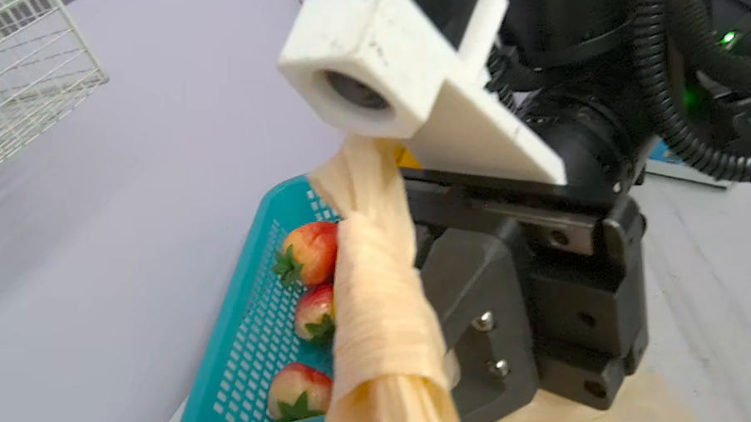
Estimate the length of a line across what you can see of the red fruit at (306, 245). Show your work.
Real span ≈ 5.9 cm
Edge pixels: (303, 284), (308, 224)
Span in the image = √((308 - 303)² + (284 - 224)²) = 60 px
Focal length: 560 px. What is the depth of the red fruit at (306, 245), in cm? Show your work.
Depth = focal length × real span / span in the image = 560 × 5.9 / 60 = 55.1 cm
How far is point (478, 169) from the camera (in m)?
0.184
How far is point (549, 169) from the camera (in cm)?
16.9
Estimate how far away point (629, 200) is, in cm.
15.9
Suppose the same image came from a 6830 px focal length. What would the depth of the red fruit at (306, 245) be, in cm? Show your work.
Depth = focal length × real span / span in the image = 6830 × 5.9 / 60 = 671.6 cm
